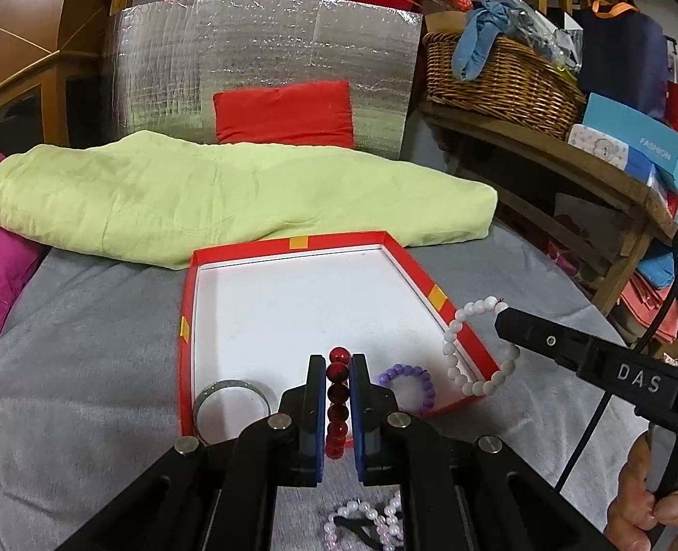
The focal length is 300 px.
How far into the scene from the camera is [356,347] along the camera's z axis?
277 mm

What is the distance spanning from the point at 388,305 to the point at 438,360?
0.09 m

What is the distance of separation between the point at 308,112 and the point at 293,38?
0.886 feet

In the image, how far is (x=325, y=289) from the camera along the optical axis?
1.133 feet

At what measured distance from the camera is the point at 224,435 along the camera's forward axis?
18.9 centimetres

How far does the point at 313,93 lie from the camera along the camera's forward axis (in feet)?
2.52

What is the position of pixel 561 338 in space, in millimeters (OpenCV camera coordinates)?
(112, 30, 117)

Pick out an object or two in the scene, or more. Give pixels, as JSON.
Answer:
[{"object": "grey cover", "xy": [66, 342]}, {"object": "white bracelet", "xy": [474, 347]}, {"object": "red bracelet", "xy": [338, 405]}]

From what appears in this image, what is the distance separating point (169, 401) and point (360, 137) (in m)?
0.95

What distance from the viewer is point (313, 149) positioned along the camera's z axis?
0.67 m

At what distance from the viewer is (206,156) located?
51.5 cm

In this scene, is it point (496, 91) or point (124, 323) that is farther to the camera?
point (496, 91)

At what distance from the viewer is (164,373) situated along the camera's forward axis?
0.23m

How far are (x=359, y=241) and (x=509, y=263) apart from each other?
0.29 meters

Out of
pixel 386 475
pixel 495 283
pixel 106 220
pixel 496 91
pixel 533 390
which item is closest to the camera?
pixel 386 475

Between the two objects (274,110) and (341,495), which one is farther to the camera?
(274,110)

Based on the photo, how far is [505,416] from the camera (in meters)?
0.22

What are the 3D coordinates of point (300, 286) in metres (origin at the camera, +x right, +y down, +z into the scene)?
(-0.045, 0.013, 0.344)
